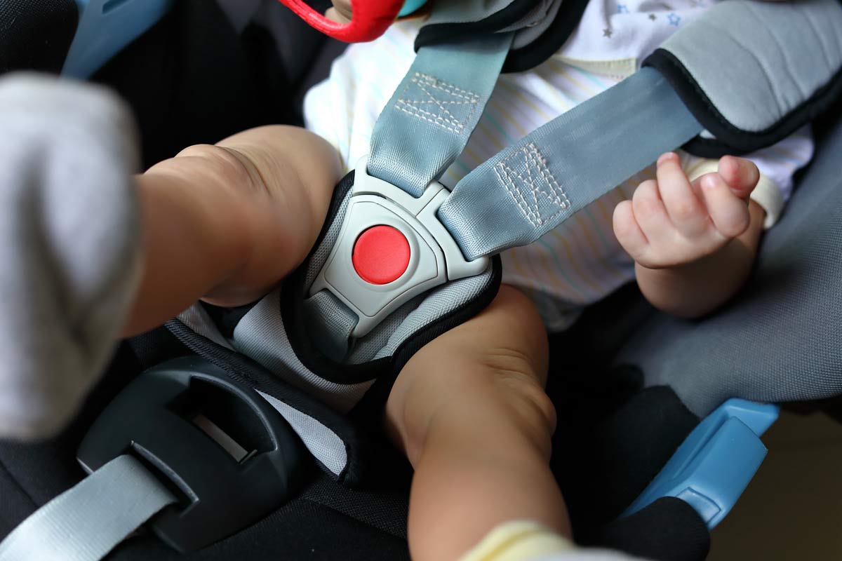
Estimate how far from the lens the gray webbing strap seen at [567, 164] is. I need it in cm. A rough figure will do. Number only.
55
From the gray webbing strap seen at [567, 164], how far is the blue plastic clip seen at [714, 461] (cm)? A rough figure will do. Number only.
16
which one is more distant the blue plastic clip seen at [714, 461] or the spot at [792, 90]
spot at [792, 90]
